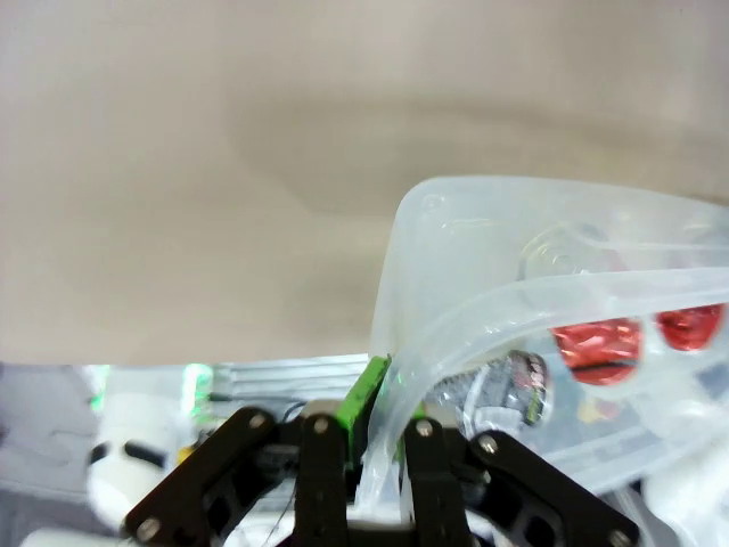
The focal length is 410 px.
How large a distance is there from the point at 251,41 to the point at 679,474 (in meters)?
0.72

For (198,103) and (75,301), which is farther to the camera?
(75,301)

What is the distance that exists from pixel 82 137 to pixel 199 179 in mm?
99

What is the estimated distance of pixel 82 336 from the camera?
0.34m

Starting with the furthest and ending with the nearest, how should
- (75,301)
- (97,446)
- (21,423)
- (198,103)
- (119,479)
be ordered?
1. (21,423)
2. (97,446)
3. (119,479)
4. (75,301)
5. (198,103)

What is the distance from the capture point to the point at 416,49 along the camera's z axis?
250 millimetres

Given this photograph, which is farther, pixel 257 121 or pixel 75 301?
pixel 75 301

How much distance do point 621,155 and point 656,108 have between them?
0.06 m

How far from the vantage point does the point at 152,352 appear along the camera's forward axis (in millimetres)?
370

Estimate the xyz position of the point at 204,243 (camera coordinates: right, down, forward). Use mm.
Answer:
(-127, -29, 311)

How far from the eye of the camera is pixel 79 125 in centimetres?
23.3

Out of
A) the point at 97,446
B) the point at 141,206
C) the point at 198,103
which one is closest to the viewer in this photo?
the point at 198,103

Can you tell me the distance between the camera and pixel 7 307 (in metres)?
0.30

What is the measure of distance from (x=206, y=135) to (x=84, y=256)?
155 mm

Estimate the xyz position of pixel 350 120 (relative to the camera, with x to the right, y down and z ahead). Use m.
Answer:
(-0.010, -0.111, 0.273)

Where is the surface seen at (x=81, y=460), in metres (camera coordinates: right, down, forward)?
(-1.747, 1.119, 1.947)

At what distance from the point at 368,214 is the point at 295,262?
0.236 ft

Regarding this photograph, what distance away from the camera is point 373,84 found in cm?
26.1

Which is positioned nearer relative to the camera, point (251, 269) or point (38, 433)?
point (251, 269)

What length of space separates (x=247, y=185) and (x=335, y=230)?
7.8 centimetres

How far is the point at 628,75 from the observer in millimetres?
275

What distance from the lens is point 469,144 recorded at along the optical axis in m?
0.30

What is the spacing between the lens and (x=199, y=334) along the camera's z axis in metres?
0.37
